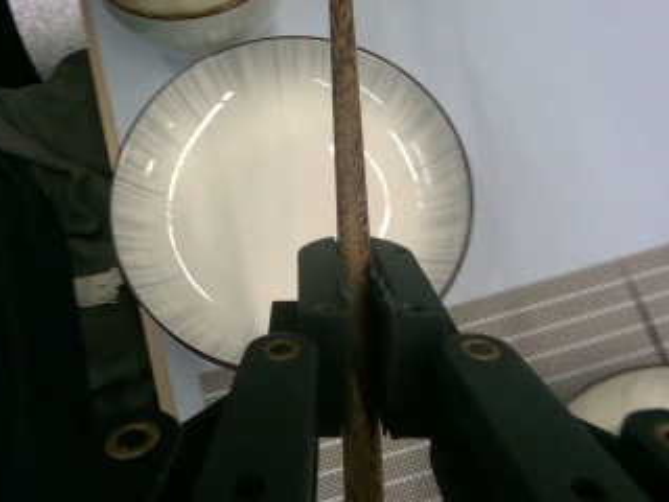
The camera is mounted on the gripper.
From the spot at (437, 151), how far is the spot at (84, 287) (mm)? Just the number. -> 267
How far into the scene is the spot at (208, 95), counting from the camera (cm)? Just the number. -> 25.2
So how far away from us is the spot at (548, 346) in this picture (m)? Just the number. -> 0.248
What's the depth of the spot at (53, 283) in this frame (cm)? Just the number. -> 31.1
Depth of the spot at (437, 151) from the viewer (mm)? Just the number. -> 244
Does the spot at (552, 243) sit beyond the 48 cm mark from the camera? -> No.
